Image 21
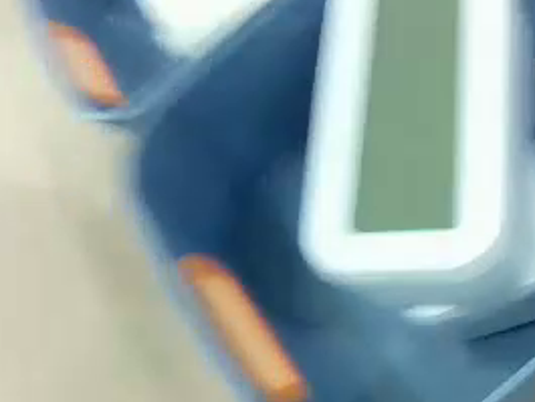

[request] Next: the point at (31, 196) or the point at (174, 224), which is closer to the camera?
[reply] point at (174, 224)
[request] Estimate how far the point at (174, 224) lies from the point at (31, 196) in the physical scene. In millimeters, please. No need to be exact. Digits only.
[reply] 212
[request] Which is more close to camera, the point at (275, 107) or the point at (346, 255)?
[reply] point at (346, 255)
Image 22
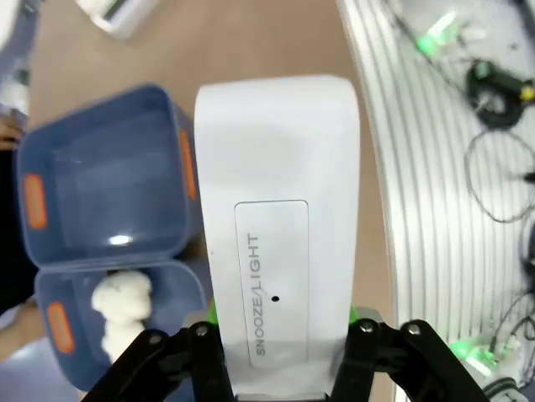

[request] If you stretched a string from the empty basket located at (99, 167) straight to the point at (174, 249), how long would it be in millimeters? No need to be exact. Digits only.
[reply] 212
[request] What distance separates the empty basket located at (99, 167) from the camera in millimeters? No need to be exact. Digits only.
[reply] 421
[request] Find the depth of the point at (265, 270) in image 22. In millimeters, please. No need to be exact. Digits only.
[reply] 93
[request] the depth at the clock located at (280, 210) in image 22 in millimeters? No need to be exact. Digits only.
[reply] 87
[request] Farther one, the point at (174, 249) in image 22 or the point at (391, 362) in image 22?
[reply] point at (174, 249) in image 22
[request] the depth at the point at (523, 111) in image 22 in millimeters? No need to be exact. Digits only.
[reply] 491
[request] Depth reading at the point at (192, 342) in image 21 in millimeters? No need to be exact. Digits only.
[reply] 391
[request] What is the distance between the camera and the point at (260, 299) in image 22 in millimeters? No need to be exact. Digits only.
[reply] 96
